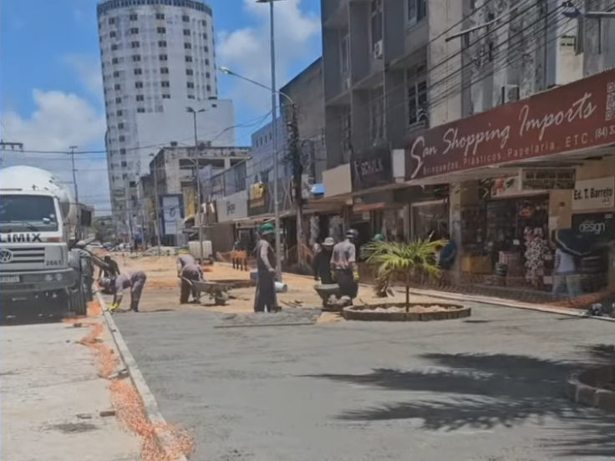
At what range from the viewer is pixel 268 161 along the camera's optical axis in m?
46.9

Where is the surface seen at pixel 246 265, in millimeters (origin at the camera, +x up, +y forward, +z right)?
(-2024, 40094, -3536)

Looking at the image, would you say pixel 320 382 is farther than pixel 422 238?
No

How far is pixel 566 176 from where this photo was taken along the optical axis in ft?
52.2

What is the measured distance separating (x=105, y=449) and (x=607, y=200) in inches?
488

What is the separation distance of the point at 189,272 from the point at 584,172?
10208 millimetres

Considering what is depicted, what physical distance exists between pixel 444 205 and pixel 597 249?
7.46 meters

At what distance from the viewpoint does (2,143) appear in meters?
33.1

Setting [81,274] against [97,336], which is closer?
[97,336]

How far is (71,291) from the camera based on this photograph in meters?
16.7

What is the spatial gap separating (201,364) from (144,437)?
311 cm

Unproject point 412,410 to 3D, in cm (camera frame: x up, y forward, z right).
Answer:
(-163, 623, 95)

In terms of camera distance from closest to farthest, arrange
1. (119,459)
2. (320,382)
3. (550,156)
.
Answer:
(119,459) < (320,382) < (550,156)

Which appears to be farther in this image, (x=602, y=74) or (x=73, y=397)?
(x=602, y=74)

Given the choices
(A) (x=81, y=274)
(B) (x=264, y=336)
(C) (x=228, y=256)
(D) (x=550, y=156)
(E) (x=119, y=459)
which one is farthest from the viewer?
(C) (x=228, y=256)

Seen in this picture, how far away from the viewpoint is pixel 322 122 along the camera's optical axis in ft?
109

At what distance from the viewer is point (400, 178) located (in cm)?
2122

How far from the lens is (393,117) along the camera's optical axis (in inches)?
1000

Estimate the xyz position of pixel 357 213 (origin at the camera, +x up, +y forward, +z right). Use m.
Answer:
(0.75, 30.05, 2.17)

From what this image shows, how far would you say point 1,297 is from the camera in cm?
1584

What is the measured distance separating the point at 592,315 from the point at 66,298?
1191 cm

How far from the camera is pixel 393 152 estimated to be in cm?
2103

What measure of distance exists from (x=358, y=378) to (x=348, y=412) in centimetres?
153
